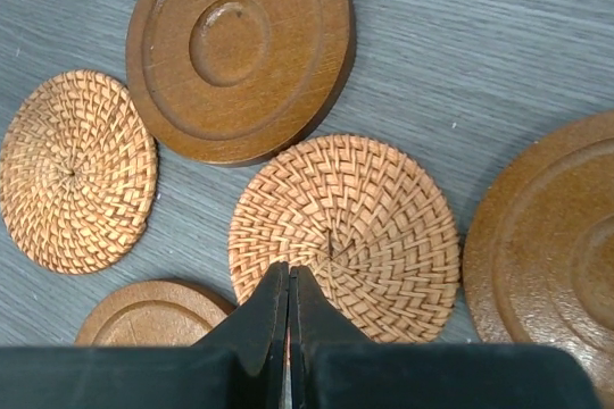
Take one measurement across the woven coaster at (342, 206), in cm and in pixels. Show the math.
Real size ≈ 9.3 cm
Edge pixels: (239, 203), (458, 263)
Size in pixels = √((458 - 239)² + (263 - 203)²) = 227 px
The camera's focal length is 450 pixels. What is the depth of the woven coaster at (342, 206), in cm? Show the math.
Distance from the camera = focal length × real size / size in pixels = 450 × 9.3 / 227 = 18.4 cm
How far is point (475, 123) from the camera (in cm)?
16.9
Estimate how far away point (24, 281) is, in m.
0.247
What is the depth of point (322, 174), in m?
0.184
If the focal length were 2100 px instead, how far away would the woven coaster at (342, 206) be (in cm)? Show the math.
Distance from the camera = focal length × real size / size in pixels = 2100 × 9.3 / 227 = 86.0 cm
